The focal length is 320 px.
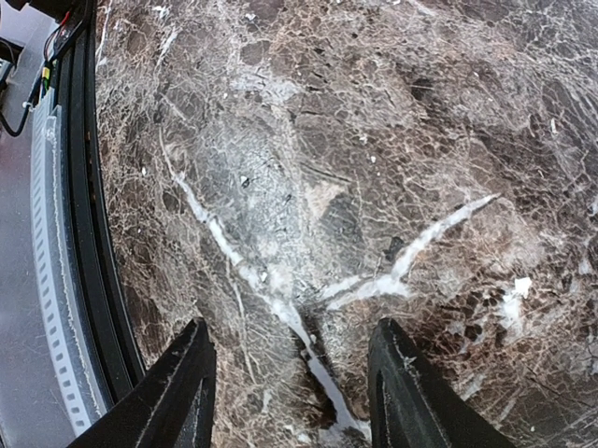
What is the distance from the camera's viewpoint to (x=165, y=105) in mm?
167

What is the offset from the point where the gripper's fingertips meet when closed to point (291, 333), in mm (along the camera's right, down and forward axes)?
(-1, 12, 37)

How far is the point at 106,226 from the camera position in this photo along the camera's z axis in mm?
178

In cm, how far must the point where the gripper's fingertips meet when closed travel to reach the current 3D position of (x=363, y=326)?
3.6

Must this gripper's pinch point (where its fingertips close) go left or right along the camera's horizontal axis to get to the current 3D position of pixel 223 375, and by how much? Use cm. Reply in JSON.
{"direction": "left", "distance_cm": 3.0}

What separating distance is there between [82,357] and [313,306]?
17.0 centimetres

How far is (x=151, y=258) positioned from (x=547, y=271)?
17.3 centimetres

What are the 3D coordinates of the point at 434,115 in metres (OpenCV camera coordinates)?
(0.052, -0.040, 0.104)

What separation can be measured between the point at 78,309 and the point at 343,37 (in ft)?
0.747

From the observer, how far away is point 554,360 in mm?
75

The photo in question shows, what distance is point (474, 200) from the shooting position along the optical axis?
0.095 m

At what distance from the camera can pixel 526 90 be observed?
0.289ft

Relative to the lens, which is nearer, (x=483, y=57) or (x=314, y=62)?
(x=483, y=57)

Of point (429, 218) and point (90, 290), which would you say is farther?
point (90, 290)

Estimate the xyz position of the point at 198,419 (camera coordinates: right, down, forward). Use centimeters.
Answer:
(-2.3, 4.8, 6.7)

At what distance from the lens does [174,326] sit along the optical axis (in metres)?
0.144

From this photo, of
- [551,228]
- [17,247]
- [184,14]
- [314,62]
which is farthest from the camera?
[17,247]

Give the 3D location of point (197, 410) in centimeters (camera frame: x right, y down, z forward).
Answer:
(-2.3, 4.6, 6.8)

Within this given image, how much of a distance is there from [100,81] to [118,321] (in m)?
0.189

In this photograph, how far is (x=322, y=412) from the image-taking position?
10.8 cm

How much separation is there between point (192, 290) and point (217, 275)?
1.6cm

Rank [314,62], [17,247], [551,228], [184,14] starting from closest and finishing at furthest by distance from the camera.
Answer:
[551,228], [314,62], [184,14], [17,247]

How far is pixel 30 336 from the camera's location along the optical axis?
221mm

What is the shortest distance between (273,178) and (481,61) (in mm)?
97

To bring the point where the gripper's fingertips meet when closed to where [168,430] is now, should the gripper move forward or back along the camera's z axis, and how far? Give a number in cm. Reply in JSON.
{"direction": "back", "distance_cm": 3.1}

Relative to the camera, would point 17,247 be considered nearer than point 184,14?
No

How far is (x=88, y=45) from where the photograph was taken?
9.63 inches
